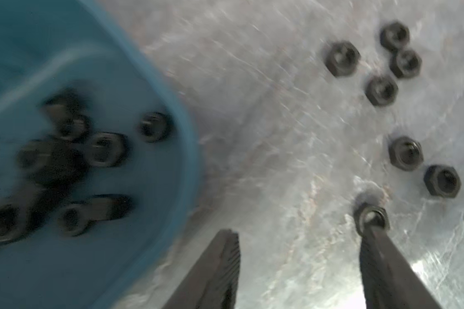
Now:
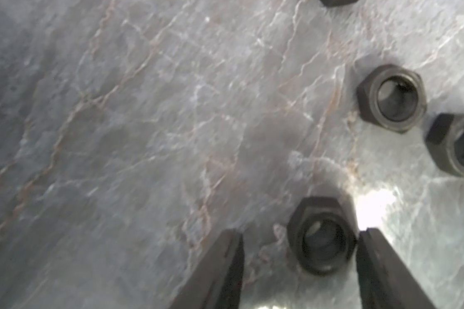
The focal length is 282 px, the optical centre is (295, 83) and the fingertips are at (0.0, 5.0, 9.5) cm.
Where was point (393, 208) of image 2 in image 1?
[406, 214]
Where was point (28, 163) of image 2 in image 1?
[233, 167]
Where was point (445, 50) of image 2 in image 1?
[432, 133]
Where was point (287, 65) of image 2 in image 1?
[354, 132]
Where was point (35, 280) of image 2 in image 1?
[229, 226]
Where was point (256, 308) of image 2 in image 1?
[334, 259]
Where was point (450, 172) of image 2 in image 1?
[436, 195]
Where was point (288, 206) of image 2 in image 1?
[353, 205]
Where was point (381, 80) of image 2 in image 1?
[401, 144]
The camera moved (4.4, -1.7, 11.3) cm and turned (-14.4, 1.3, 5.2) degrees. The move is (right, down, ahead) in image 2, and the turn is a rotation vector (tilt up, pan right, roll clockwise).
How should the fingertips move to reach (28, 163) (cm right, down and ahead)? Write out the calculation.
In image 1: (233, 167)
Lens distortion: small
Without the rotation = (233, 167) rotated by (14.4, -1.3, -5.2) degrees = (234, 99)
Parallax in x = 234 - 28 = 206 px
Pixels from centre = 234 - 295 = -61 px
Depth = (focal length · move right - pixels from centre · move ahead) / parallax = (282 · 4.4 - (-61) · 11.3) / 206 = (1240.8 - (-689.3)) / 206 = 1930.1 / 206 = 9.4 cm
Right of the camera ≈ -8.9 cm
Down from the camera ≈ 2.5 cm
Offset = (right, down, depth) - fingertips = (-8.9, 2.5, 9.4) - (0.0, 5.0, 9.5) = (-8.9, -2.5, -0.1) cm
If I closed now, would that point be between the fingertips? no
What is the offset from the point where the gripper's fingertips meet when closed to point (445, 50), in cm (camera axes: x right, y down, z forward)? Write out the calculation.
In image 1: (432, 133)
Lens distortion: small
Without the rotation = (432, 133) rotated by (14.4, -1.3, -5.2) degrees = (424, 49)
Parallax in x = 424 - 445 = -21 px
Pixels from centre = 424 - 295 = 129 px
Depth = (focal length · move right - pixels from centre · move ahead) / parallax = (282 · 4.4 - 129 · 11.3) / (-21) = (1240.8 - 1457.7) / (-21) = -216.9 / (-21) = 10.3 cm
Right of the camera = (x - centre x) · depth / focal length = (445 - 295) · 10.3 / 282 = 5.5 cm
Down from the camera = (y - centre y) · depth / focal length = (50 - 83) · 10.3 / 282 = -1.2 cm
Offset = (right, down, depth) - fingertips = (5.5, -1.2, 10.3) - (0.0, 5.0, 9.5) = (5.5, -6.2, 0.8) cm
If I closed now, would that point be between the fingertips? no
